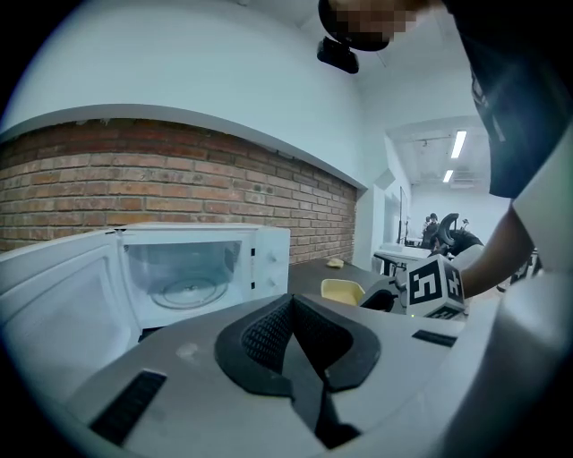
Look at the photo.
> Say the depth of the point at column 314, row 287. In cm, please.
53.3
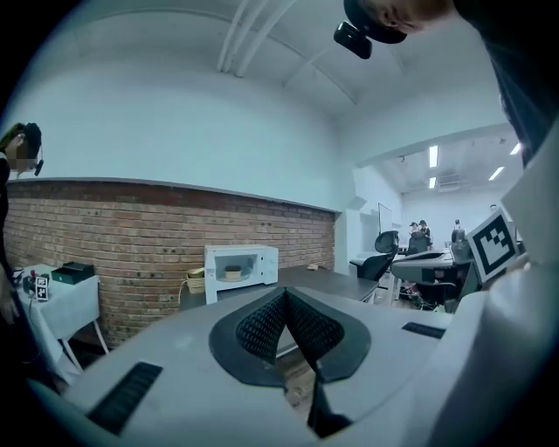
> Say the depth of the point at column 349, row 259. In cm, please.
161.3
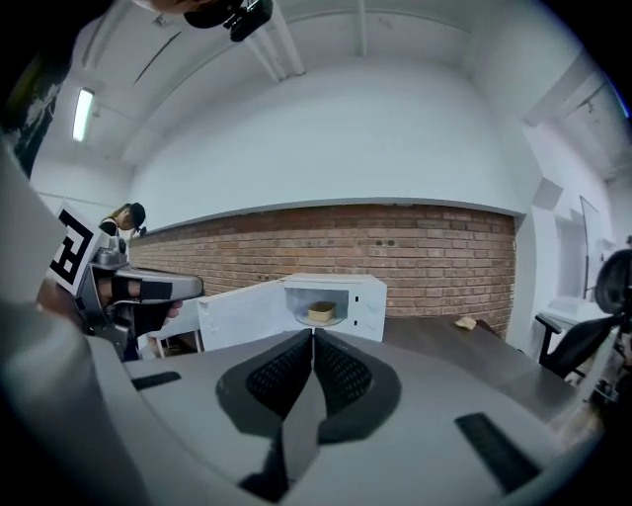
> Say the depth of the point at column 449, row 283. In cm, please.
69.8
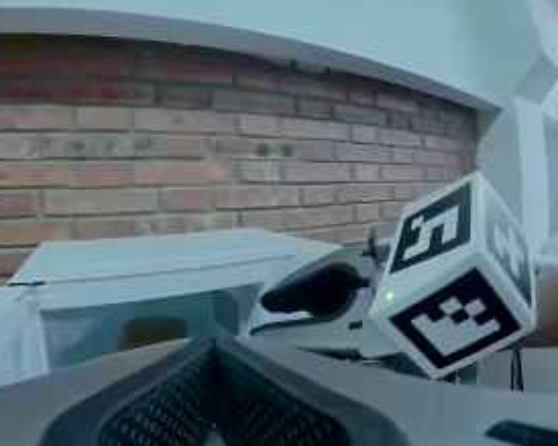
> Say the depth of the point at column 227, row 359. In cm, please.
10.2
